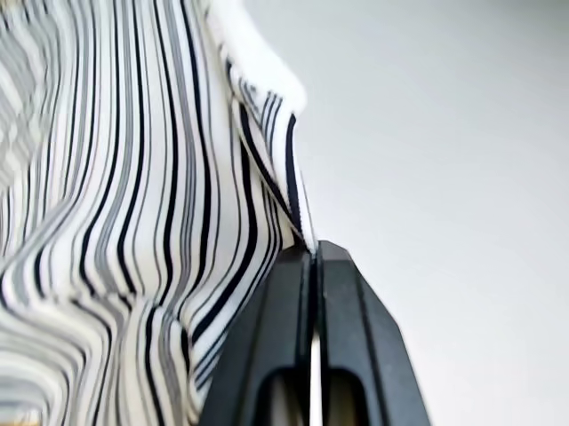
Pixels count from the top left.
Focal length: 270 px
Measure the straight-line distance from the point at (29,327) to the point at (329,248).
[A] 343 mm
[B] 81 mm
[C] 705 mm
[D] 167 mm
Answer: [D] 167 mm
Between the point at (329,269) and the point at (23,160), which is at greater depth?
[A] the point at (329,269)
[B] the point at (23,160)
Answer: [B] the point at (23,160)
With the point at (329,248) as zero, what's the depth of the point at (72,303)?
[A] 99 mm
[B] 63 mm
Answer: [B] 63 mm
